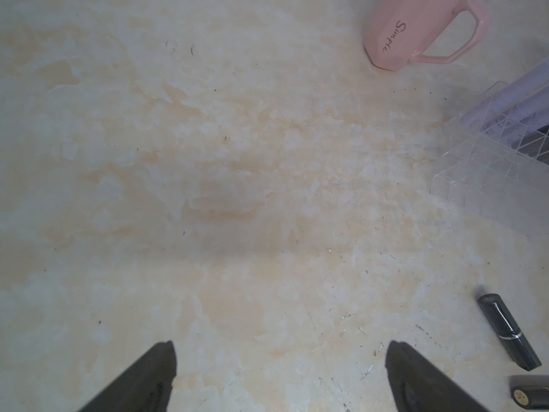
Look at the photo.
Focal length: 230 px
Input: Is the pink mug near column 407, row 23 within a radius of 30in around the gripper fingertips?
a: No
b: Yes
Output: b
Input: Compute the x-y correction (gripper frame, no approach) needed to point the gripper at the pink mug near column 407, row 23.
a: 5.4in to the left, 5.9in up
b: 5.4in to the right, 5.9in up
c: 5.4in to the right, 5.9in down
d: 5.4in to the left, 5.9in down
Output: b
